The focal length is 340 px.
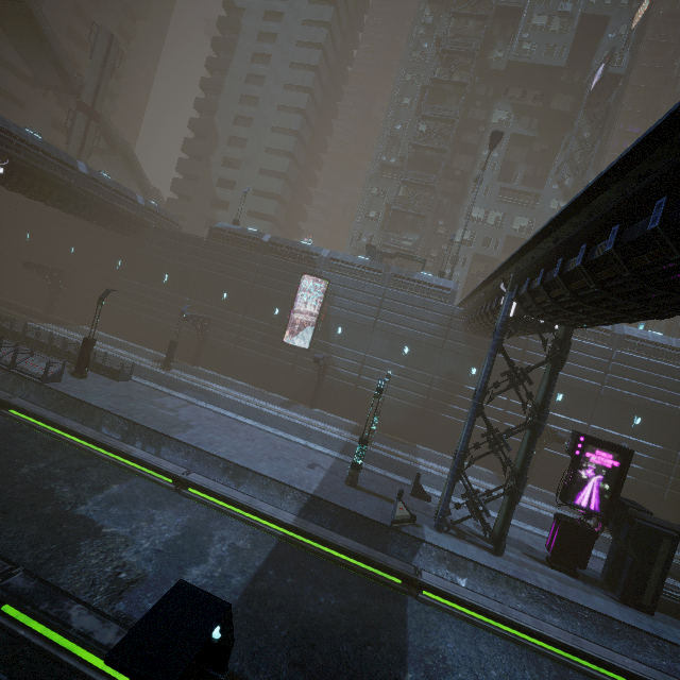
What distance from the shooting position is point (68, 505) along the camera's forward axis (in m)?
11.7

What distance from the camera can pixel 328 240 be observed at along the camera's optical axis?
259 feet

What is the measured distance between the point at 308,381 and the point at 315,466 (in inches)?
511

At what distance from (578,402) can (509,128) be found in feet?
111

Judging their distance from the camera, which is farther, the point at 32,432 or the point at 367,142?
the point at 367,142

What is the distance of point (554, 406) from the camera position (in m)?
26.7

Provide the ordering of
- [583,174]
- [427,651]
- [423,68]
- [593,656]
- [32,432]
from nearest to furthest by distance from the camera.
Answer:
[427,651], [593,656], [32,432], [583,174], [423,68]

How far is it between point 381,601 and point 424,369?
19.1 meters

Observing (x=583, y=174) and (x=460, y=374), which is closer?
(x=460, y=374)

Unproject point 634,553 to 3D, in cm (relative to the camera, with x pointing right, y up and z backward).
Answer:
(1195, -863, -1378)

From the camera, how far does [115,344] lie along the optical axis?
31.4 m

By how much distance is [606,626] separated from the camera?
12.7 meters

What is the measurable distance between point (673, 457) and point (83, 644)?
3471 centimetres

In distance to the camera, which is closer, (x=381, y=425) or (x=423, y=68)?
(x=381, y=425)

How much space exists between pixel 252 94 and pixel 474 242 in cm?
3712

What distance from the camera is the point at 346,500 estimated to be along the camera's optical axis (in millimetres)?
15461

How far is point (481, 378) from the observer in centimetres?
1519

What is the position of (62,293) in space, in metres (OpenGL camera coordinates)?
(-29.29, 4.87, -35.84)

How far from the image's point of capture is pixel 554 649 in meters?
11.5

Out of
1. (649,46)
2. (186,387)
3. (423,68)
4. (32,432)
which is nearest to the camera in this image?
(32,432)

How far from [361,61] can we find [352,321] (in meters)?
78.6

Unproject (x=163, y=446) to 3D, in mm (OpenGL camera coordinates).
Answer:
(-8496, -5128, -16328)

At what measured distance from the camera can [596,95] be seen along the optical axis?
39375mm
